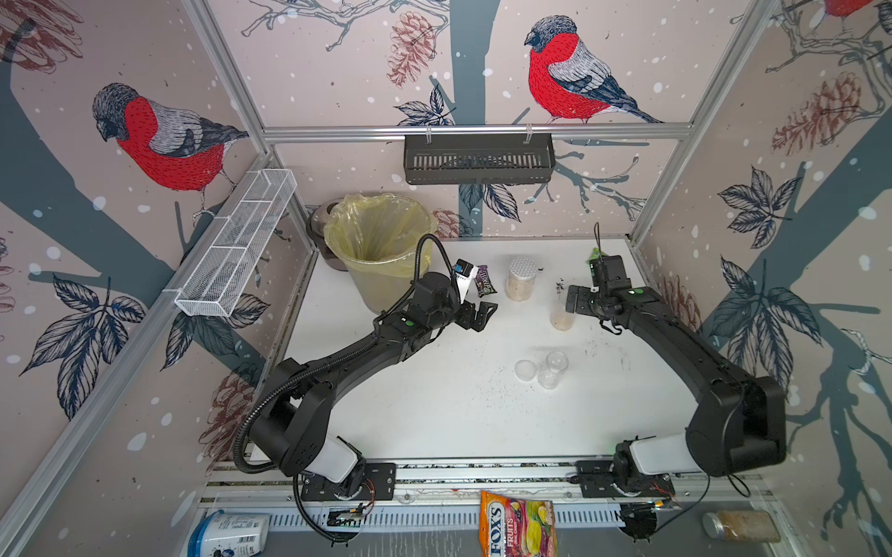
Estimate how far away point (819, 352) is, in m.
0.598
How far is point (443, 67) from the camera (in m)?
0.851
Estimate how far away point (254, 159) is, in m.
0.951
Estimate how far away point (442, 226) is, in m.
1.243
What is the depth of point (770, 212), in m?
0.687
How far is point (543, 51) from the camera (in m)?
0.832
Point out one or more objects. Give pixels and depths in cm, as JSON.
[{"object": "white blue-lid container", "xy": [220, 534], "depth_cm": 63.8}, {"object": "grey metal bowl", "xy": [315, 224], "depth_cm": 105.3}, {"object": "black hanging basket", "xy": [442, 161], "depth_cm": 108.4}, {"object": "white wire shelf", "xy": [262, 195], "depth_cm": 92.1}, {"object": "grain-filled jar", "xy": [744, 526], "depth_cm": 65.6}, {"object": "Fox's candy bag", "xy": [507, 527], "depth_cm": 66.9}]
